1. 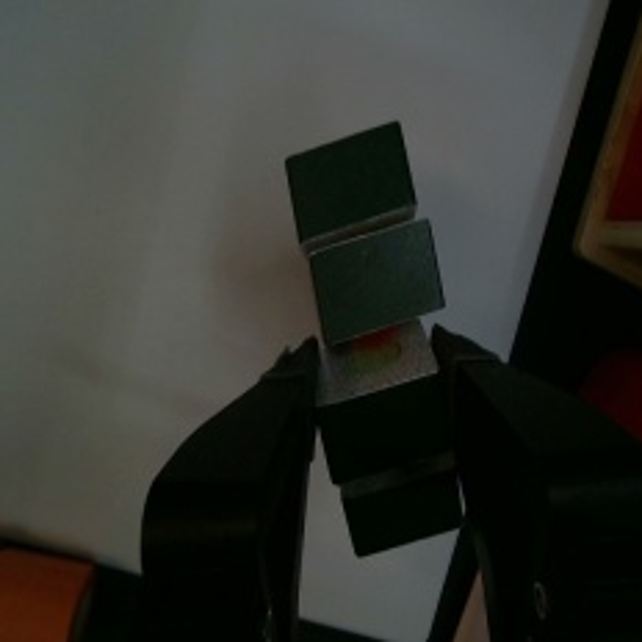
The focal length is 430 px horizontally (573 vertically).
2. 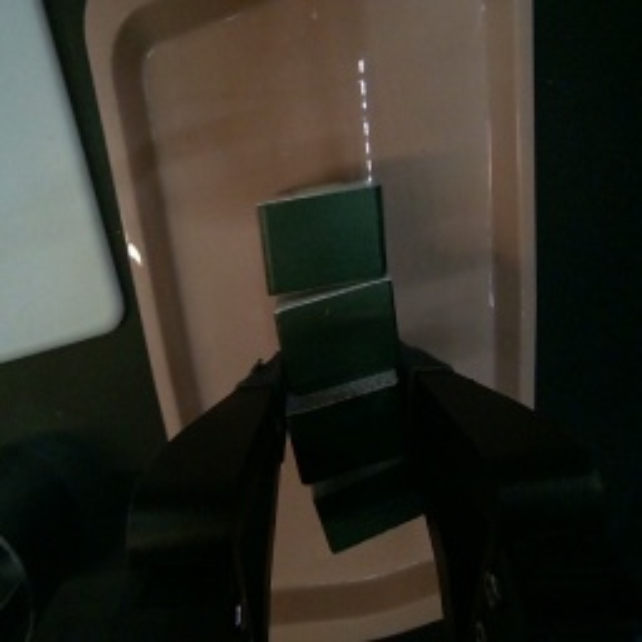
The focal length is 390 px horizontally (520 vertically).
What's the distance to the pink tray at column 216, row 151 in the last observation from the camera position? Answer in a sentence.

The distance from the camera to the pink tray at column 216, row 151 in the last observation is 0.15 m.

